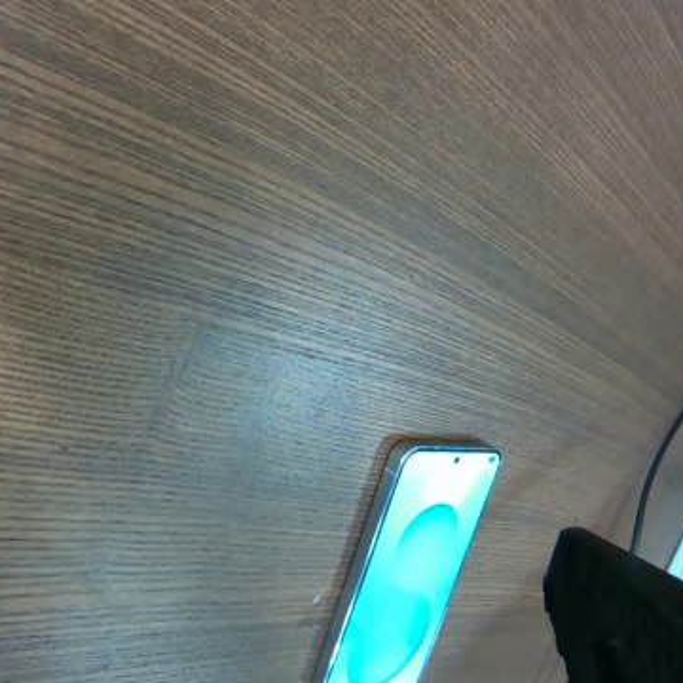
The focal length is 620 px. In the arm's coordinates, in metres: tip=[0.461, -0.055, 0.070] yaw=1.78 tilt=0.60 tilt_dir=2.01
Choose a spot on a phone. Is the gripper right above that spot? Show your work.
Phone: pixel (439, 475)
Spot straight below the gripper: (75, 386)
Error right in the picture ≈ 0.144 m
Error up in the picture ≈ -0.069 m
Picture right, in the arm's axes = (cos(yaw), sin(yaw)) = (cos(1.78), sin(1.78)) = (-0.208, 0.978)
Picture up, in the arm's axes = (-sin(yaw), cos(yaw)) = (-0.978, -0.208)
Move = error right × picture right + error up × picture up = 0.144 × (-0.208, 0.978) + (-0.069) × (-0.978, -0.208) = (0.038, 0.155) m
New position = tip + move = (0.461, -0.055) + (0.038, 0.155) = (0.499, 0.100) m
Length of the move = √(0.038² + 0.155²) = 0.160 m
Lined up (within 0.02 m)? 0.160 ≥ 0.02, so no
